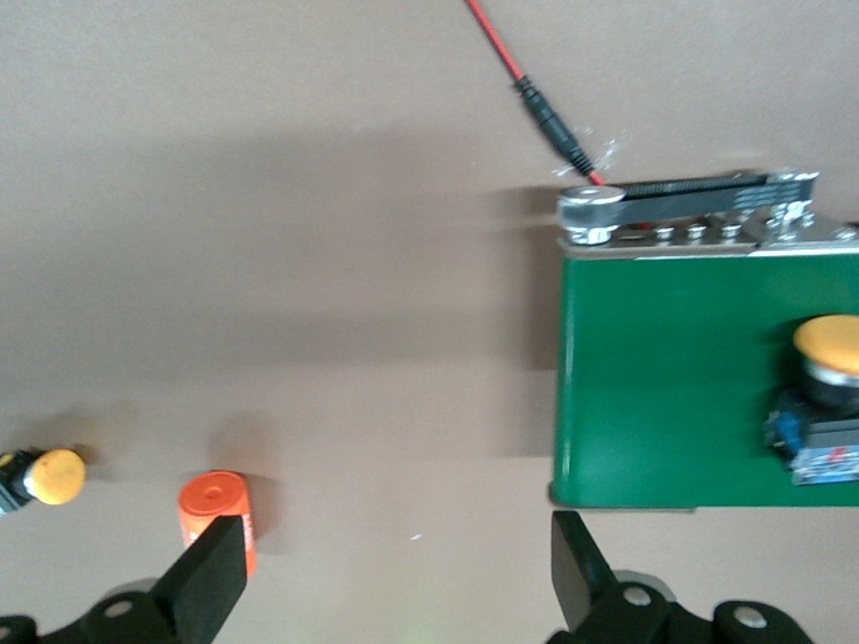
(1) Distance, please: fingertips to the yellow-capped button located at (827, 338). [mm] Just the number.
Solution: 203
